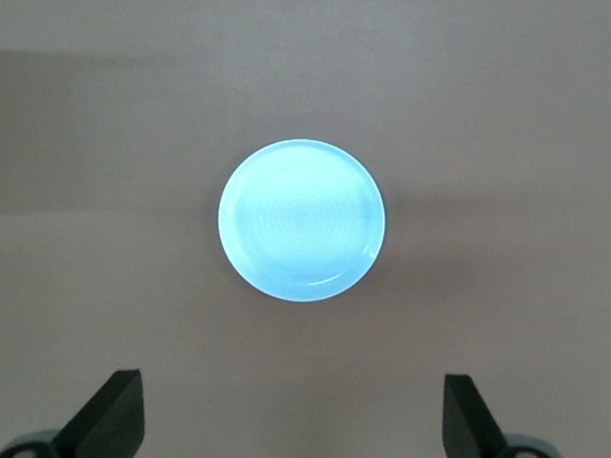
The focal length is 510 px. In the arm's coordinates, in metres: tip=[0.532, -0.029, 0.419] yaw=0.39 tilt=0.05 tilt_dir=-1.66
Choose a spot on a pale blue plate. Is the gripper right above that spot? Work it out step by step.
Pale blue plate: pixel (301, 220)
Where the gripper would land: (326, 195)
Offset right in the image ≈ -0.029 m
Offset up in the image ≈ -0.029 m
Image right, in the arm's axes = (cos(yaw), sin(yaw)) = (cos(0.39), sin(0.39)) = (0.925, 0.380)
Image up, in the arm's axes = (-sin(yaw), cos(yaw)) = (-0.380, 0.925)
Move = offset right × image right + offset up × image up = -0.029 × (0.925, 0.380) + (-0.029) × (-0.380, 0.925) = (-0.016, -0.038) m
Target = tip + move = (0.532, -0.029) + (-0.016, -0.038) = (0.516, -0.067) m
Distance to move = √((-0.016)² + (-0.038)²) = 0.041 m
Lined up (within 0.02 m)? 0.041 ≥ 0.02, so no
